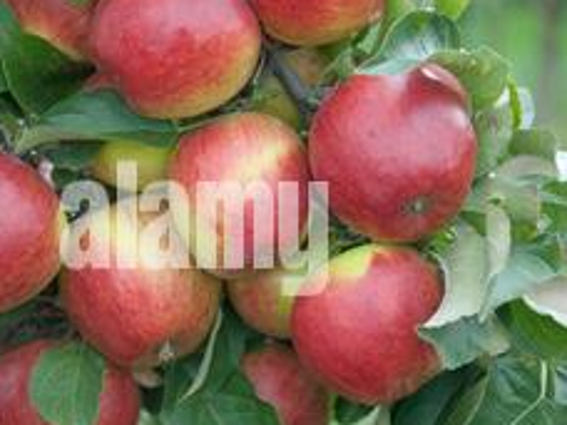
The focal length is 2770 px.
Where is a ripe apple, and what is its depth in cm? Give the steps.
Position in the image: (396, 152)
Opposite edges: (369, 237), (424, 65)
Apparent span = √((424 − 369)² + (237 − 65)²) = 181 px
Physical span ≈ 7.7 cm
Distance = focal length × physical span ÷ apparent span = 2770 × 7.7 ÷ 181 = 117.8 cm
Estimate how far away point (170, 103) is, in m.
1.20
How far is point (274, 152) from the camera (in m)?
1.20
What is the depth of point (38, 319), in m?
1.34
